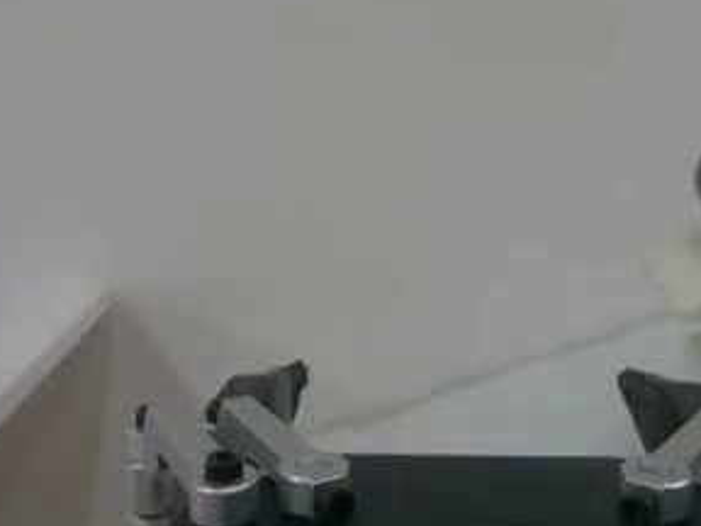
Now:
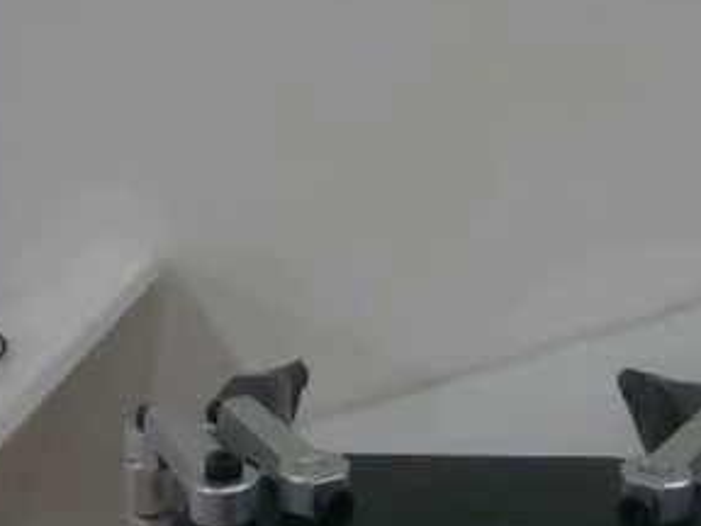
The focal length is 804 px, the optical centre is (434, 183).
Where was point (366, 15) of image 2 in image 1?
[312, 44]
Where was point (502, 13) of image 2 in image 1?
[447, 39]
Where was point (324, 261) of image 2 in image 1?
[276, 290]
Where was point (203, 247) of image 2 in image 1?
[152, 279]
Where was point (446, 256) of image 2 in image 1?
[398, 282]
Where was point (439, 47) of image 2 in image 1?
[385, 74]
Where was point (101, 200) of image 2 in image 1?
[45, 235]
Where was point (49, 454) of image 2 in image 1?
out of view
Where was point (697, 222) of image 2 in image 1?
[645, 241]
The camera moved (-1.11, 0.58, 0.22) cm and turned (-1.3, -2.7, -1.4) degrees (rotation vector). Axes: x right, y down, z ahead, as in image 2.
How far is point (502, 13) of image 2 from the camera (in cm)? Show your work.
In image 1: (447, 39)
Lens distortion: small
Corrected for the turn = (447, 39) rotated by (1.3, 2.7, 1.4) degrees = (489, 21)
Shift in x = 489 - 502 = -13 px
Pixels from centre = 489 - 434 = 55 px
Depth = (focal length * move right - pixels from centre * move ahead) / shift = (804 * (-1.11) - 55 * 0.22) / (-13) = (-892.44 - 12.1) / (-13) = -904.54 / (-13) = 69.6 cm
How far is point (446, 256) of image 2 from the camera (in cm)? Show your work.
In image 1: (398, 282)
Lens distortion: small
Corrected for the turn = (398, 282) rotated by (1.3, 2.7, 1.4) degrees = (434, 263)
Shift in x = 434 - 446 = -12 px
Pixels from centre = 434 - 434 = 0 px
Depth = (focal length * move right - pixels from centre * move ahead) / shift = (804 * (-1.11) - 0 * 0.22) / (-12) = (-892.44 - 0) / (-12) = -892.44 / (-12) = 74.4 cm
